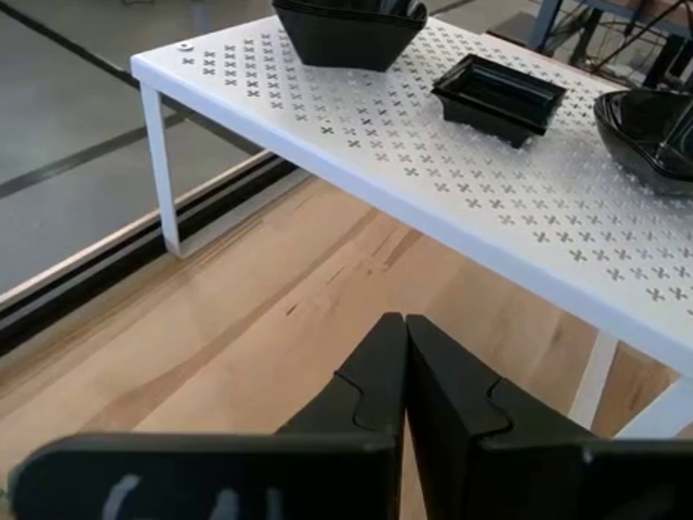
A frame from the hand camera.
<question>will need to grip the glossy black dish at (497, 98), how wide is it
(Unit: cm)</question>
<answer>My estimate is 6.1 centimetres.</answer>
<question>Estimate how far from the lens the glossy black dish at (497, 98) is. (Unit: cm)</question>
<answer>About 26.3 centimetres.</answer>
